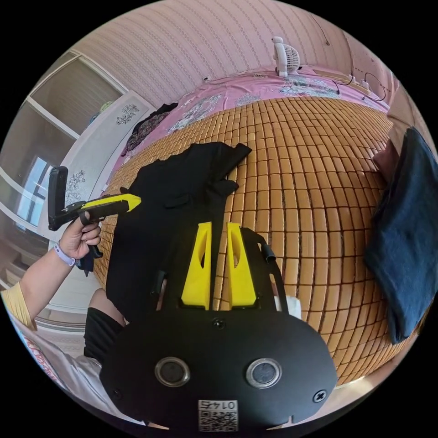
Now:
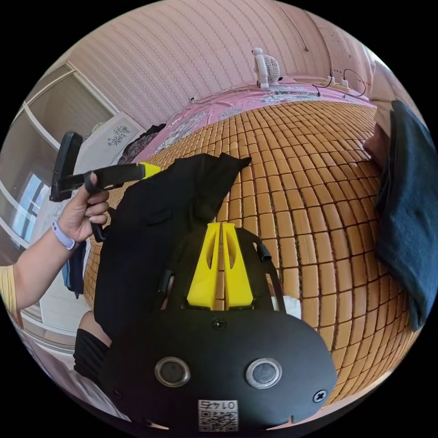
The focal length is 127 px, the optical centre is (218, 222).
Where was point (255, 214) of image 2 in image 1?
[268, 208]
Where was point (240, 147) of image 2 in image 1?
[257, 139]
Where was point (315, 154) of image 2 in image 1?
[327, 157]
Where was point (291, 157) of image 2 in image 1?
[305, 157]
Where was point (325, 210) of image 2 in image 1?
[327, 213]
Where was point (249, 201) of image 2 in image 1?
[263, 196]
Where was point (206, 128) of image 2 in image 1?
[223, 113]
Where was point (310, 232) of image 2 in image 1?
[312, 231]
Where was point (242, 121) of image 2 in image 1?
[259, 110]
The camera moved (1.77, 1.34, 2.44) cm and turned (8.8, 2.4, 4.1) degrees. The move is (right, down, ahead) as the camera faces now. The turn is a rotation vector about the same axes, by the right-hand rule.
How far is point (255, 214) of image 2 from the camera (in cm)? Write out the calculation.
In image 1: (268, 208)
Lens distortion: small
Corrected for the turn = (268, 208) rotated by (-8.8, -2.4, -4.1) degrees = (261, 224)
Disparity in y = 224 - 214 = 10 px
Pixels from centre = 224 - 222 = 2 px
Depth = (focal length × move down - pixels from centre × move ahead) / disparity = (127 × 1.34 - 2 × 2.44) / 10 = (170.18 - 4.88) / 10 = 165.3 / 10 = 16.5 cm
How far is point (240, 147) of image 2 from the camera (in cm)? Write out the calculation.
In image 1: (257, 139)
Lens distortion: too large to triangulate
Estimated depth ≈ 25.4 cm
